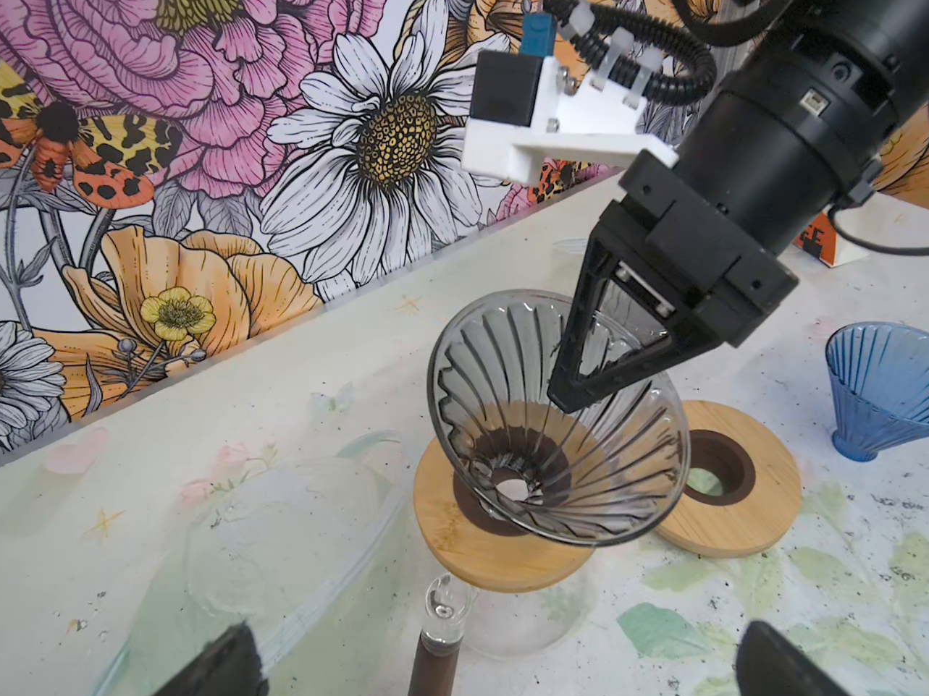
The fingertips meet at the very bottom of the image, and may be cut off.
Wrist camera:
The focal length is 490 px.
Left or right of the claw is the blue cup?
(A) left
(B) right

(B)

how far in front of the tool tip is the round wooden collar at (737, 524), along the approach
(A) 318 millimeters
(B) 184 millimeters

(B)

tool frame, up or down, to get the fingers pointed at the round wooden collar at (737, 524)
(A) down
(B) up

(A)

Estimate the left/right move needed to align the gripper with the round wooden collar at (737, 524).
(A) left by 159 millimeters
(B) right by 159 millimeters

(B)

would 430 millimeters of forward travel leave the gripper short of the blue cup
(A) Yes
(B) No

(B)

